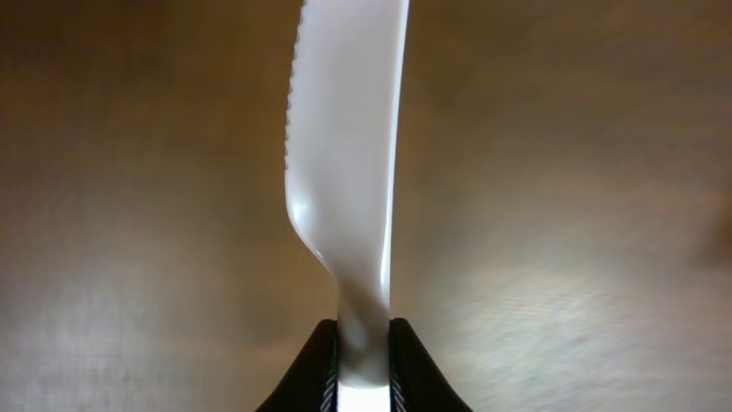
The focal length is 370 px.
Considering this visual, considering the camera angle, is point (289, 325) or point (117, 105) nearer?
point (117, 105)

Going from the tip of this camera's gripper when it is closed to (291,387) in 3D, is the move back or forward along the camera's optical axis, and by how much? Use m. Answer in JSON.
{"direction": "back", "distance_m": 0.034}

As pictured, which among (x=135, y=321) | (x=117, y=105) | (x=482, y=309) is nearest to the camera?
(x=117, y=105)

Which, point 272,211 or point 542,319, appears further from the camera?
point 542,319

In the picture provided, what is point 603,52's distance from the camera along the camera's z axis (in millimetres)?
136

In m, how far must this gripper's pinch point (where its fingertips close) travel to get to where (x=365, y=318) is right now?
0.005

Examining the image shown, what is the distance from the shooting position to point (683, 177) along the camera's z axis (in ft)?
0.513

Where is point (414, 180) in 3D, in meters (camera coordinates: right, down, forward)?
(0.018, -0.010, 0.140)

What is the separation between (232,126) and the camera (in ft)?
0.412

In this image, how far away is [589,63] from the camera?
0.136m

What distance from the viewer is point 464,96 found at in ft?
0.439

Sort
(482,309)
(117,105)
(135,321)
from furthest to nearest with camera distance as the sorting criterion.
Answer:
(482,309), (135,321), (117,105)

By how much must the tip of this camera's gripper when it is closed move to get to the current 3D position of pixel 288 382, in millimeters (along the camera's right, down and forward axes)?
(-12, -4, -33)

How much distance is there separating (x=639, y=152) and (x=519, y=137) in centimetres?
5.4

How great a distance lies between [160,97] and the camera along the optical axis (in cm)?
12.0

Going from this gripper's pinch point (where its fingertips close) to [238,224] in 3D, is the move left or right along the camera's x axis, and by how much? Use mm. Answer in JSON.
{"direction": "left", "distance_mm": 46}

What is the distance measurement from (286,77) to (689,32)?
15.0cm

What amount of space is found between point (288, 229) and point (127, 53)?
0.076m

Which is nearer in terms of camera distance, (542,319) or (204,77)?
(204,77)

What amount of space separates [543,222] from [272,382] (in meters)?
0.133

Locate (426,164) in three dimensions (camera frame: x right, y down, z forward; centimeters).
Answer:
(2.2, -1.6, 13.9)

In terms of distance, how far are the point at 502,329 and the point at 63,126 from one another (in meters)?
0.185

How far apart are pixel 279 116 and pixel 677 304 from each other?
0.203 m

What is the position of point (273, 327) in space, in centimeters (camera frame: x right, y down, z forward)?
(-3.8, 4.9, 15.1)

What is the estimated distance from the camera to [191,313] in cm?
14.4

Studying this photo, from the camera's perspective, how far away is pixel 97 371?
14.6 centimetres

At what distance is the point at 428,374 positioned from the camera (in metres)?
0.064
